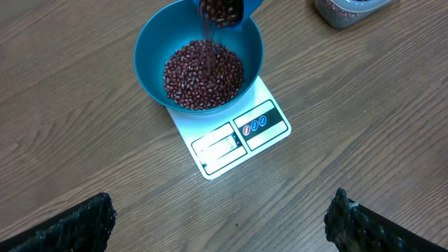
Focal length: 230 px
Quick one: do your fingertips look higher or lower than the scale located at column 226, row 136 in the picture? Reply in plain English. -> In the picture, the fingertips appear lower than the scale located at column 226, row 136.
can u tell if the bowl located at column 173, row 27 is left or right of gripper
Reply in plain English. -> Left.
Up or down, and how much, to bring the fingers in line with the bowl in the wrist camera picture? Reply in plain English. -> Shift 0.056 m up to line up.
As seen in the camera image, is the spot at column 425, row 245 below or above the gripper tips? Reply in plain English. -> In the camera image, the spot at column 425, row 245 is below the gripper tips.
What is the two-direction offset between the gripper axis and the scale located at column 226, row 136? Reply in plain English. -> The gripper should go 0.002 m to the right and 0.091 m down.
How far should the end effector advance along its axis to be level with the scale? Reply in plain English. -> About 0.230 m along the axis.
